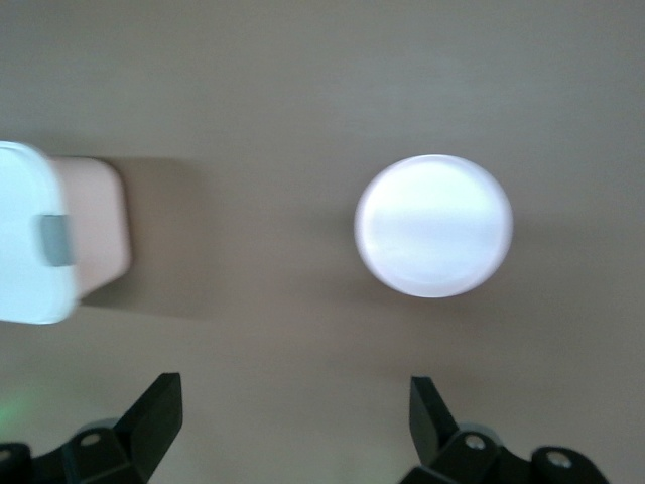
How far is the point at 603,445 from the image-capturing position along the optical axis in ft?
1.69

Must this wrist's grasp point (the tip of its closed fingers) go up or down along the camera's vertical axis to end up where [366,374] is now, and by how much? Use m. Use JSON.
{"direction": "down", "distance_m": 0.136}

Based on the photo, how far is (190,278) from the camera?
0.62m

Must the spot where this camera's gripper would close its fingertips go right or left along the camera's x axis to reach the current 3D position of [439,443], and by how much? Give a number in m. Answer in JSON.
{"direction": "right", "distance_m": 0.045}

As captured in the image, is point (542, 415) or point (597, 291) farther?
point (542, 415)

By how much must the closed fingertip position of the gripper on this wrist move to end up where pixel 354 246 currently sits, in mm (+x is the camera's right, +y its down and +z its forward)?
(51, -56, 381)

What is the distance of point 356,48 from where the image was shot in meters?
0.49

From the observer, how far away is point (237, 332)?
0.62m

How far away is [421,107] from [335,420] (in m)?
0.48

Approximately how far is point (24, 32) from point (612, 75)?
2.686 feet

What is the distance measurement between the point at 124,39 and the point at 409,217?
0.49 metres

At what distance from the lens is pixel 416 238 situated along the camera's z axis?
1.690 ft

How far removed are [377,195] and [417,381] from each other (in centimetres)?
37.0

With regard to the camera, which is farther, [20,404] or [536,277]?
[20,404]

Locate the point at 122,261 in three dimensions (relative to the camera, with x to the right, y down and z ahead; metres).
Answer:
(-0.325, 0.029, 0.622)

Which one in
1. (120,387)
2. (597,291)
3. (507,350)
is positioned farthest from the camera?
(120,387)

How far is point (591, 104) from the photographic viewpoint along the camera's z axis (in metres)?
0.44

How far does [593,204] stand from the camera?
1.505 ft

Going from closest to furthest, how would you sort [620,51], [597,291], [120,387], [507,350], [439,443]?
[439,443]
[620,51]
[597,291]
[507,350]
[120,387]

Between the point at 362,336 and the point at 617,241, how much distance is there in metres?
0.34

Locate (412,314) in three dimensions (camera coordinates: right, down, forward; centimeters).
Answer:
(12.2, 9.8, 54.4)

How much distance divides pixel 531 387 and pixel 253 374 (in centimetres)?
41.2

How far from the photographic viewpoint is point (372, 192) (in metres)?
0.51

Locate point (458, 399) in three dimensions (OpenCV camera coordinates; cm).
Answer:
(19.0, 22.3, 55.3)

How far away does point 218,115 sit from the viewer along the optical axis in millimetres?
554

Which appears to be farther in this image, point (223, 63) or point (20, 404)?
point (20, 404)

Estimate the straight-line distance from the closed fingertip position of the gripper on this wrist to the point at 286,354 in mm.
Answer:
462
